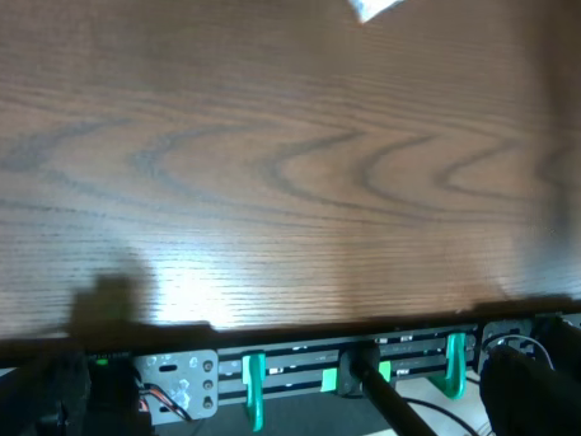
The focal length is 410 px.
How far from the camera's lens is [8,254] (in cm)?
33.5

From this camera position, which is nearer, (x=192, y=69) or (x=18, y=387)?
(x=18, y=387)

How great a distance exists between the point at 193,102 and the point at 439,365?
38.6 cm

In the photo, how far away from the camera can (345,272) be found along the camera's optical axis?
0.432 metres

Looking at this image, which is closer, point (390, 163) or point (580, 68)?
point (390, 163)

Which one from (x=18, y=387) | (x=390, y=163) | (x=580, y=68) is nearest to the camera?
(x=18, y=387)

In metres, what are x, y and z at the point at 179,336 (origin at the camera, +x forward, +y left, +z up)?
(0.391, 0.106, -0.113)

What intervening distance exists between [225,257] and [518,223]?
0.346m

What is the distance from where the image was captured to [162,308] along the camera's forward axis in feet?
1.250

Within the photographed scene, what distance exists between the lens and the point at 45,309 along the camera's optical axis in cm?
35.0

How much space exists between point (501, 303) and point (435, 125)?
237mm

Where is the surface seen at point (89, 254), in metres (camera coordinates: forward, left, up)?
(0.354, 0.174, -0.032)

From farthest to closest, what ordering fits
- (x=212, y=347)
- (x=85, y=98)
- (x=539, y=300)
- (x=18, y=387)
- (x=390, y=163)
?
(x=539, y=300), (x=390, y=163), (x=212, y=347), (x=85, y=98), (x=18, y=387)

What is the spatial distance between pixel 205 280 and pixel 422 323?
0.826 ft

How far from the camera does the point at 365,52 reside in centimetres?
39.8

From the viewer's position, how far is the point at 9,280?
13.33 inches

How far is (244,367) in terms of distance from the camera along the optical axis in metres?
0.396

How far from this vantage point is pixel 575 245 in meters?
0.524

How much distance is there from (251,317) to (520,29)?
0.417 meters

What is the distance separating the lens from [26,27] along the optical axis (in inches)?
12.29

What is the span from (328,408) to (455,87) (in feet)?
1.212

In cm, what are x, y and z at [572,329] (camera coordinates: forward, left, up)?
(46.2, -31.6, -12.5)

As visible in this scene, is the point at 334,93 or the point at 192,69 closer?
the point at 192,69
